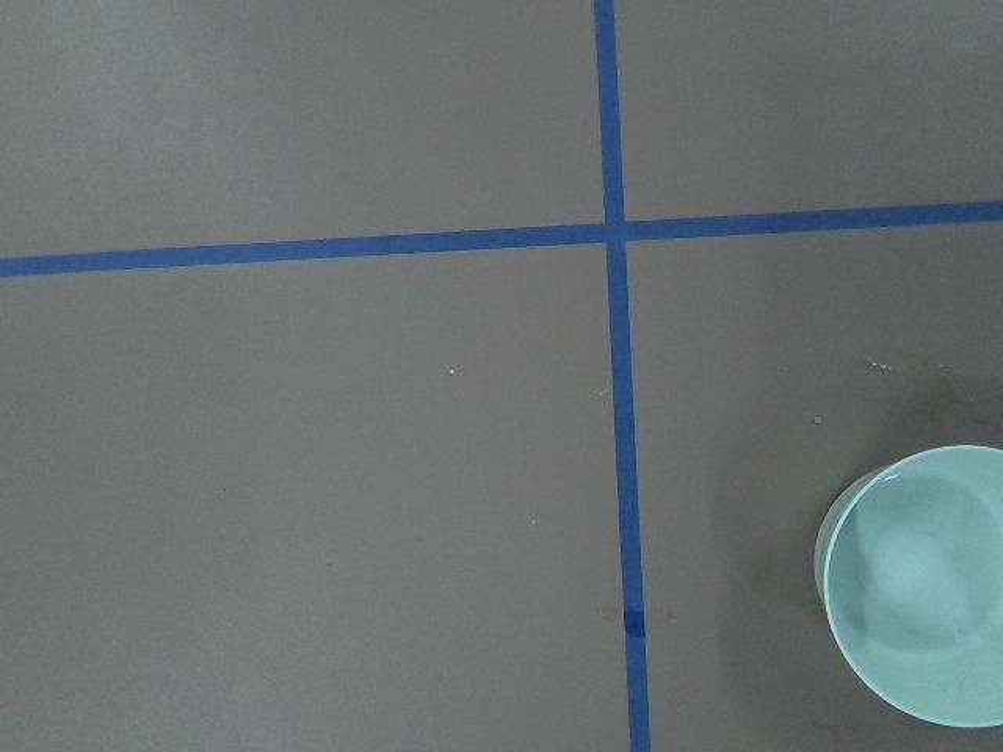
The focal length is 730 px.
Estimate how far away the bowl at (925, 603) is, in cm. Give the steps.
Actual size ≈ 11.8 cm
Opposite edges: (908, 458), (908, 713)
Size in the image = 713 − 458 = 255 px
Distance from the camera = focal length × actual size ÷ size in the image = 730 × 11.8 ÷ 255 = 33.8 cm
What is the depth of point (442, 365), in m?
0.377
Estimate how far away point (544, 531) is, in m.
0.372
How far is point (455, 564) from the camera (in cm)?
37.5
